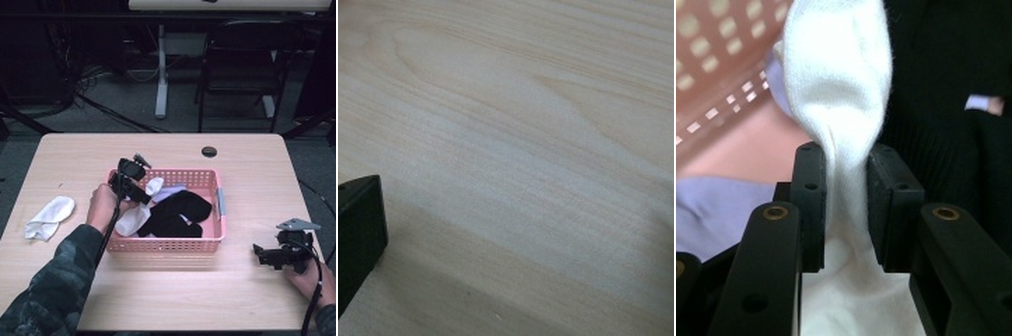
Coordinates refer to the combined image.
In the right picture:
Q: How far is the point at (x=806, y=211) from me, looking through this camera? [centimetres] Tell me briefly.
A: The point at (x=806, y=211) sits 8.4 cm from the camera.
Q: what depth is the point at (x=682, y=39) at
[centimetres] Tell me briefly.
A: Relative to the camera, the point at (x=682, y=39) sits at a depth of 11.8 cm.
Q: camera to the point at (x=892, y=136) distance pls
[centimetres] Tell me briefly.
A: From where the picture was taken, the point at (x=892, y=136) is about 15.3 cm away.
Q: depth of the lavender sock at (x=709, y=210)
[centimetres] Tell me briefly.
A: From the viewpoint of this photo, the lavender sock at (x=709, y=210) is 15.2 cm away.
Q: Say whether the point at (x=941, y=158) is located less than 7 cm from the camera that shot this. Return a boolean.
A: false
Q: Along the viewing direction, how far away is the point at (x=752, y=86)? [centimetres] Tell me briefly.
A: From the viewpoint of this photo, the point at (x=752, y=86) is 16.5 cm away.
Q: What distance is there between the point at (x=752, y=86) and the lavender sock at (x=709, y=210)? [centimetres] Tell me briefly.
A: The straight-line distance between the point at (x=752, y=86) and the lavender sock at (x=709, y=210) is 7.1 cm.
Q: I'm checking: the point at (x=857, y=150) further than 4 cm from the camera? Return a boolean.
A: true
